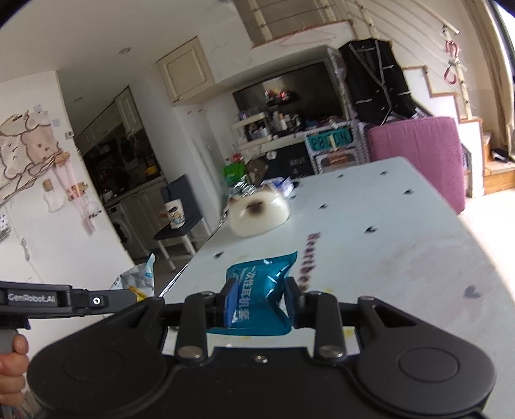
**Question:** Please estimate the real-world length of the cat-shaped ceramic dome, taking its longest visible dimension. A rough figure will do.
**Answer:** 18 cm

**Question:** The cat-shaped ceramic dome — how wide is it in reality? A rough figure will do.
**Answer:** 11 cm

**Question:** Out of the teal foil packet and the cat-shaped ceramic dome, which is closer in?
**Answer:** the teal foil packet

